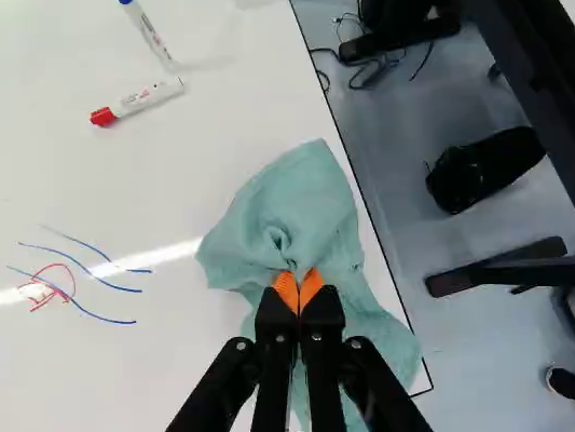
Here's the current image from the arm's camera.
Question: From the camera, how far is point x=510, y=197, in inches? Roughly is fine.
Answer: 43

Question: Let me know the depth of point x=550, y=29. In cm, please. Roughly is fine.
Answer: 40

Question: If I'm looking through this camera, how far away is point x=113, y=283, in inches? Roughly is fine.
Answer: 12

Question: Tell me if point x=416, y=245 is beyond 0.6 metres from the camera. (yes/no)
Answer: Yes

